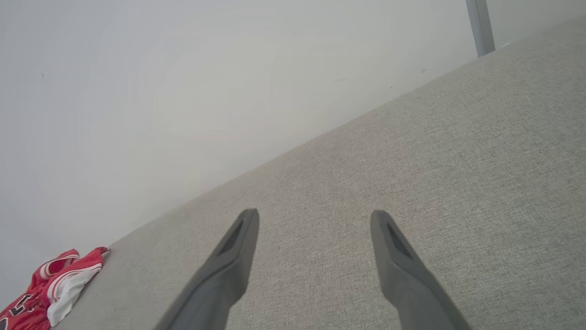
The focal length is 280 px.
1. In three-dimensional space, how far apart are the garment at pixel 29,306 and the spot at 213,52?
Best guess: 0.564 metres.
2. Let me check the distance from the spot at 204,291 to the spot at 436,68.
Approximately 0.596 metres.
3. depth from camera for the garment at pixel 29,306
I'd say 0.509 metres.
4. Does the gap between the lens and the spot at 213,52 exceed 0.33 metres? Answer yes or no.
yes
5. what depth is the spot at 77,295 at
Its depth is about 0.497 metres.
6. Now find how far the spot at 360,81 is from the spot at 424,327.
Around 0.550 metres, point to point.
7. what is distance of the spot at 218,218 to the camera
Somewhere near 0.405 metres.
